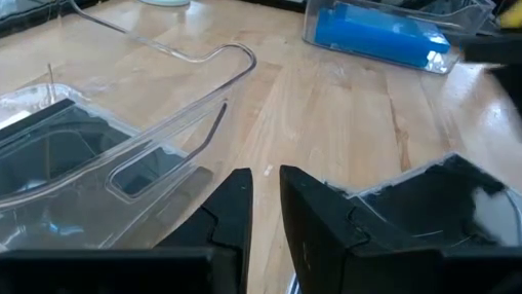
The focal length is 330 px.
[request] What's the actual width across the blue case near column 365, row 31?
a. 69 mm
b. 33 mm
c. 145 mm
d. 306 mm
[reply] a. 69 mm
